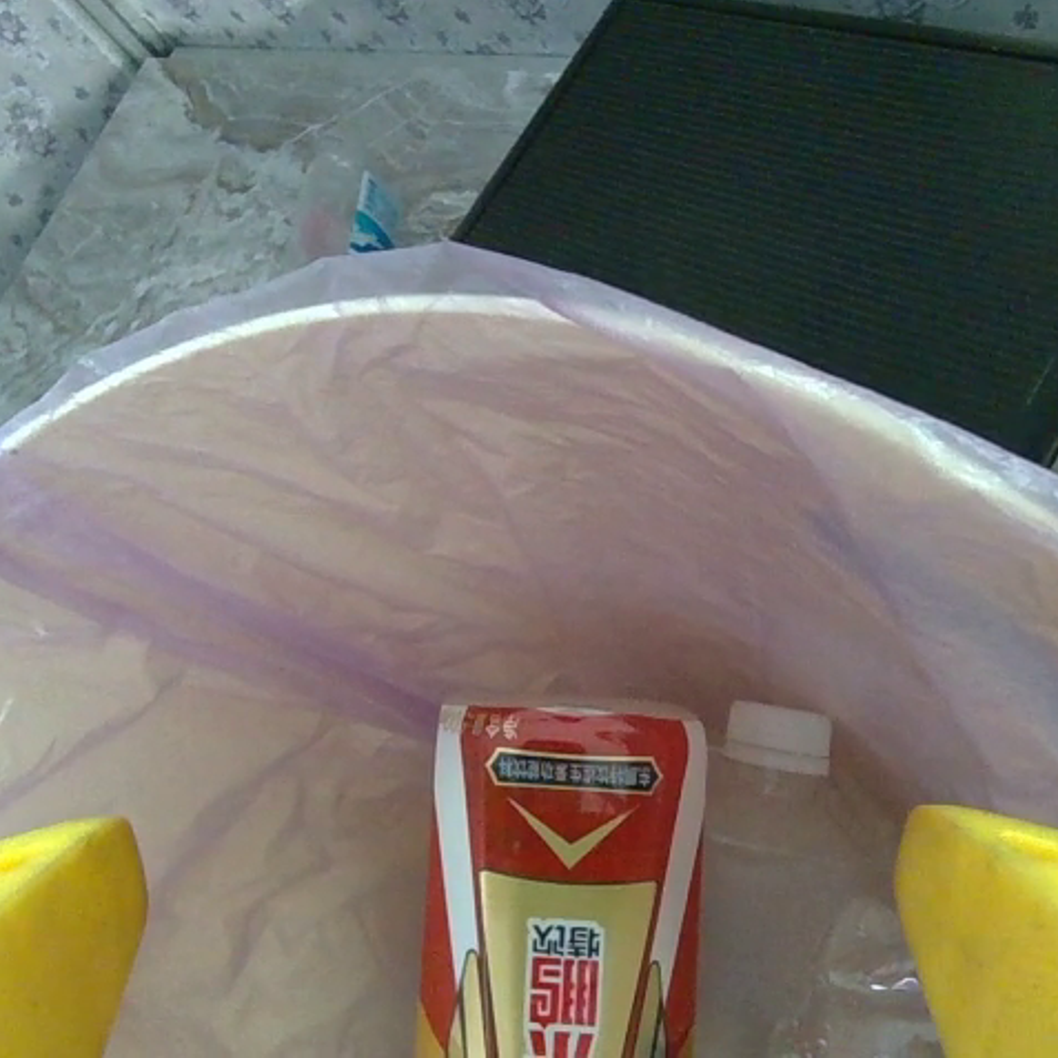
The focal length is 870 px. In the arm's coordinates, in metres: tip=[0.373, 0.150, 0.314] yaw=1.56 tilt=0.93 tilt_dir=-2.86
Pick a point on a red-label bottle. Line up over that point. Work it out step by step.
Red-label bottle: pixel (566, 883)
Going straight down, the gripper lands at: (777, 897)
Offset right in the picture ≈ -0.030 m
Offset up in the picture ≈ 0.001 m
Picture right, in the arm's axes = (cos(yaw), sin(yaw)) = (cos(1.56), sin(1.56)) = (0.011, 1.000)
Picture up, in the arm's axes = (-sin(yaw), cos(yaw)) = (-1.000, 0.011)
Move = offset right · picture right + offset up · picture up = -0.030 · (0.011, 1.000) + 0.001 · (-1.000, 0.011) = (-0.001, -0.030) m
New position = tip + move = (0.373, 0.150) + (-0.001, -0.030) = (0.372, 0.120) m
Length of the move = √((-0.001)² + (-0.030)²) = 0.030 m
Lined up before the move (within 0.02 m)? 0.030 ≥ 0.02, so no
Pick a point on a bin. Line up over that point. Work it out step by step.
Bin: pixel (247, 351)
Going straight down, the gripper lands at: (777, 897)
Offset right in the picture ≈ -0.045 m
Offset up in the picture ≈ 0.078 m
Picture right, in the arm's axes = (cos(yaw), sin(yaw)) = (cos(1.56), sin(1.56)) = (0.011, 1.000)
Picture up, in the arm's axes = (-sin(yaw), cos(yaw)) = (-1.000, 0.011)
Move = offset right · picture right + offset up · picture up = -0.045 · (0.011, 1.000) + 0.078 · (-1.000, 0.011) = (-0.078, -0.044) m
New position = tip + move = (0.373, 0.150) + (-0.078, -0.044) = (0.295, 0.106) m
Length of the move = √((-0.078)² + (-0.044)²) = 0.090 m
Lined up before the move (within 0.02 m)? 0.090 ≥ 0.02, so no
